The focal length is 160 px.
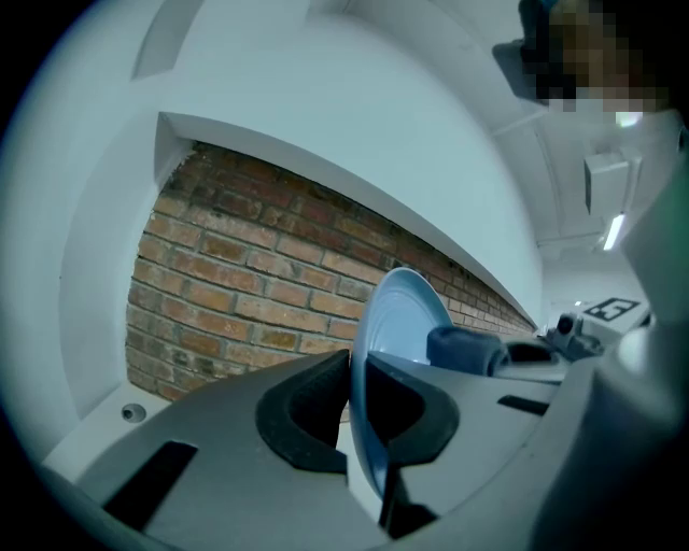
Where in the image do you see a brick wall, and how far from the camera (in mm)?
(237, 281), 339 mm

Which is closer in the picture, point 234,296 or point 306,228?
point 234,296

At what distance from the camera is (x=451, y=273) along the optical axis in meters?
0.680

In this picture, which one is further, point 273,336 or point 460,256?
point 460,256

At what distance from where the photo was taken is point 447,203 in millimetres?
431

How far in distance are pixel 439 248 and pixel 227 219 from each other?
65.4 centimetres

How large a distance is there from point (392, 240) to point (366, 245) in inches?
4.24

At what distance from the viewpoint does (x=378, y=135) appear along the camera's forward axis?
1.057 feet

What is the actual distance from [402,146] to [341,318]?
50.0 cm

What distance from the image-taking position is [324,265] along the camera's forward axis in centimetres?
43.1

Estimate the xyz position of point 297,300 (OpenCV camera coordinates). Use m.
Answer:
(-0.125, 0.068, 0.398)

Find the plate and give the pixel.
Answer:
(395, 322)

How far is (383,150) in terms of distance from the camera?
32.9 centimetres

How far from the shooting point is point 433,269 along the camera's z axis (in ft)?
2.035

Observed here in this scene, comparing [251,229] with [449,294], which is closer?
[251,229]

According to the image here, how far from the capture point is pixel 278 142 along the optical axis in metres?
0.252

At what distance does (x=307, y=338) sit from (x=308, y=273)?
0.171 metres

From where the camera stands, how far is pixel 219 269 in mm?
322

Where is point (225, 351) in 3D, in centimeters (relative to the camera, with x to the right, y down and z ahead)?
(-29.2, 18.7, 31.6)
